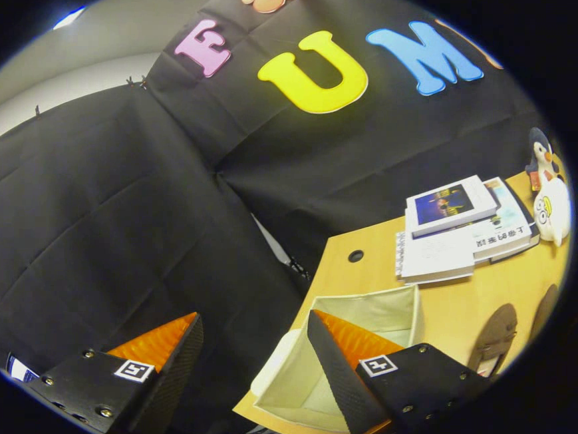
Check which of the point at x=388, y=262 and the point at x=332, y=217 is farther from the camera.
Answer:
The point at x=332, y=217
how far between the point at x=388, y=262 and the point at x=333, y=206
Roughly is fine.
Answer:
Approx. 36 cm
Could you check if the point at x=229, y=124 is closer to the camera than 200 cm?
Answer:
Yes
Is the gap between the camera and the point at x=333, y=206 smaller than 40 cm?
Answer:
No
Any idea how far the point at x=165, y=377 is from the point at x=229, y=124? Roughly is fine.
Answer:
Approx. 91 cm
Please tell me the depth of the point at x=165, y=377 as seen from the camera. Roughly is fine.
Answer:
Approx. 5 cm
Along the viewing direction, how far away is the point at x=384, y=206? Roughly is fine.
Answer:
Approx. 77 cm
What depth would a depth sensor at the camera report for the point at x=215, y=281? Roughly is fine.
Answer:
Approx. 76 cm
